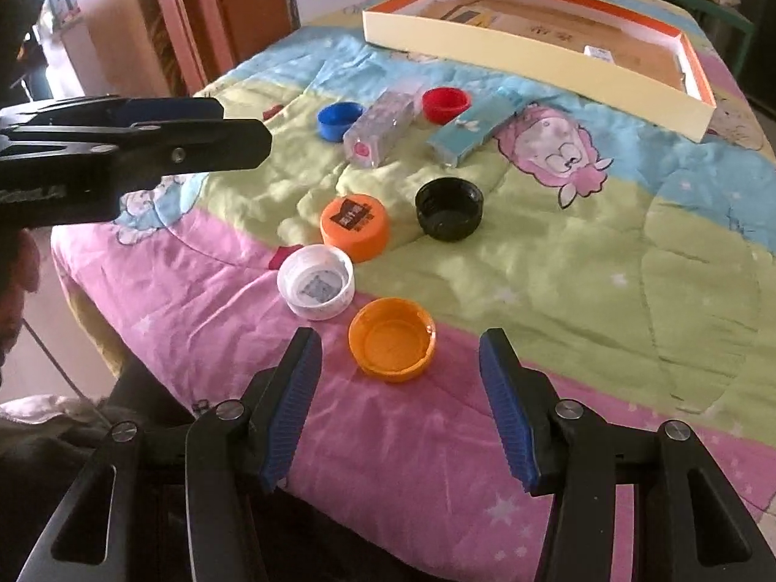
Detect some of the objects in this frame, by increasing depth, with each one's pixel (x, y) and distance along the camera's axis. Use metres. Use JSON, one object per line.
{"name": "orange bottle cap", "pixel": [391, 340], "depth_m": 0.136}
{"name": "white bottle cap", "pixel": [316, 282], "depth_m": 0.151}
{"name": "orange bottle cap", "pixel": [358, 225], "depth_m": 0.160}
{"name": "clear plastic box", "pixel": [368, 143], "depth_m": 0.194}
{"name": "light blue box", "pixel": [453, 142], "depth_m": 0.198}

